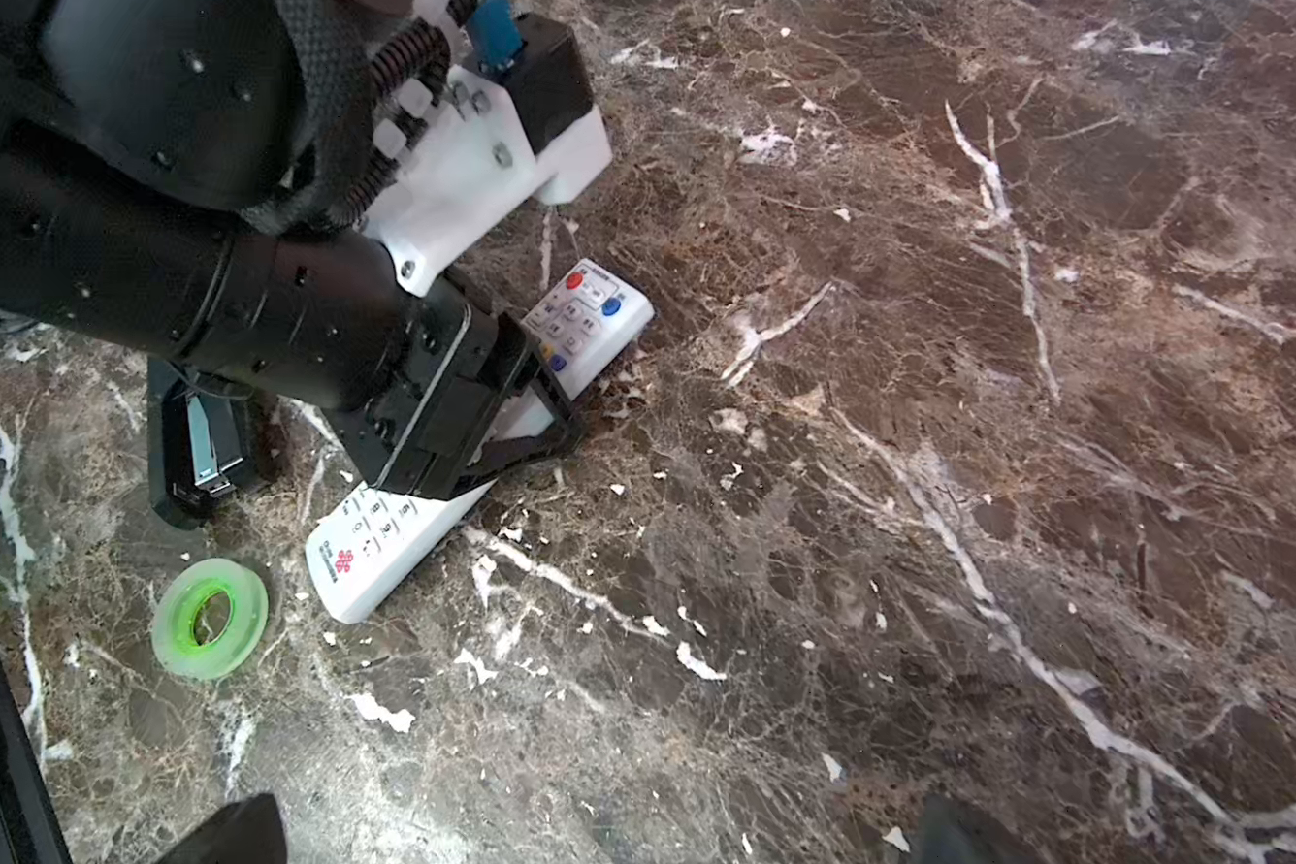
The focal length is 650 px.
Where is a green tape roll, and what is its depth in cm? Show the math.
Pixel: (210, 618)
Endpoints: (160, 601), (261, 640)
Span in the image = √((261 − 160)² + (640 − 601)²) = 108 px
Physical span ≈ 5.3 cm
Depth = focal length × physical span ÷ span in the image = 650 × 5.3 ÷ 108 = 31.9 cm
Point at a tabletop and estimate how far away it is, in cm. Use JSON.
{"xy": [1081, 368], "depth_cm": 27.6}
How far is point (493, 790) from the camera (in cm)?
25.8
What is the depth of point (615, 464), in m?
0.30
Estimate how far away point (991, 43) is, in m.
0.35
